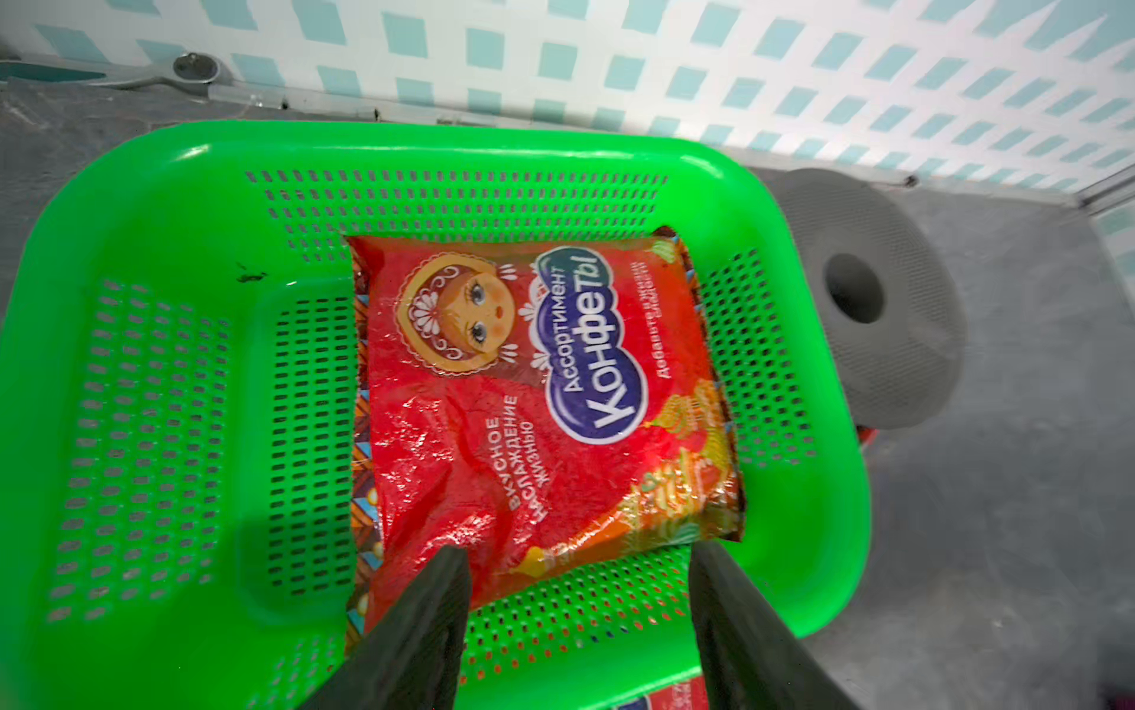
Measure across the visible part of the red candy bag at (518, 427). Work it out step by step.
Physical span ≈ 21.8 cm
Edges: (371, 433), (725, 421)
Span in pixels = √((725 − 371)² + (433 − 421)²) = 354 px
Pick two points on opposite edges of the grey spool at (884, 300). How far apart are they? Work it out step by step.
Physical span ≈ 19.0 cm
Edges: (838, 173), (927, 418)
Span in pixels = √((927 − 838)² + (418 − 173)²) = 261 px
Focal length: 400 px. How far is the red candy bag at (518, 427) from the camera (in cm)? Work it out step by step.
Depth = focal length × physical span / span in pixels = 400 × 21.8 / 354 = 24.6 cm
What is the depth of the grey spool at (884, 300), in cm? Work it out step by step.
Depth = focal length × physical span / span in pixels = 400 × 19.0 / 261 = 29.1 cm
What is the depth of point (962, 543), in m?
0.331
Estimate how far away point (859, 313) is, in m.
0.309
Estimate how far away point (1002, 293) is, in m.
0.433
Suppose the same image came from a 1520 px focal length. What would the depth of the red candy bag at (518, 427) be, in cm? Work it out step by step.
Depth = focal length × physical span / span in pixels = 1520 × 21.8 / 354 = 93.6 cm
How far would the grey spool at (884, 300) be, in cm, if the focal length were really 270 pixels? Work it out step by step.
Depth = focal length × physical span / span in pixels = 270 × 19.0 / 261 = 19.7 cm
